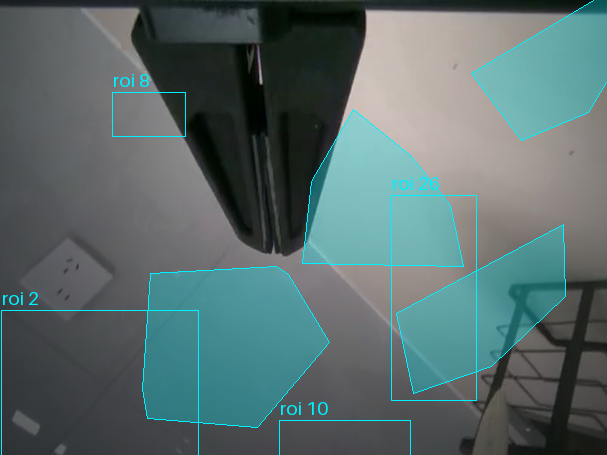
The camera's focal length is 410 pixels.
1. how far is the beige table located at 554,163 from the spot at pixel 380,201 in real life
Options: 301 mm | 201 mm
201 mm
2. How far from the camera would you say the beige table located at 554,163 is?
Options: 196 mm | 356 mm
356 mm
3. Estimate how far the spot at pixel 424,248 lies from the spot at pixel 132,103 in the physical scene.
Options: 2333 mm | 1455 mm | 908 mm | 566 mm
566 mm
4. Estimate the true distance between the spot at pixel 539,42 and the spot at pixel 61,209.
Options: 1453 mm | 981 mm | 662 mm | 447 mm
662 mm
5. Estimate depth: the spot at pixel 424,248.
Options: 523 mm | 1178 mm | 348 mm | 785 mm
523 mm
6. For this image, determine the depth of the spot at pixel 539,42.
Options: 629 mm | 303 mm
303 mm
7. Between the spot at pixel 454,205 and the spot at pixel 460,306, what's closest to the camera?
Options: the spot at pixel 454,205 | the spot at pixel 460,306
the spot at pixel 454,205
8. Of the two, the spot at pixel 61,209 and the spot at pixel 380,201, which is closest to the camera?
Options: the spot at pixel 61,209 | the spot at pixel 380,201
the spot at pixel 380,201
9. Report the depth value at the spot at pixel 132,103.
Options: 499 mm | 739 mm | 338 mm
739 mm
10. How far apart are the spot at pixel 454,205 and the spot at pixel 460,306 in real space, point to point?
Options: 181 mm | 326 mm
181 mm
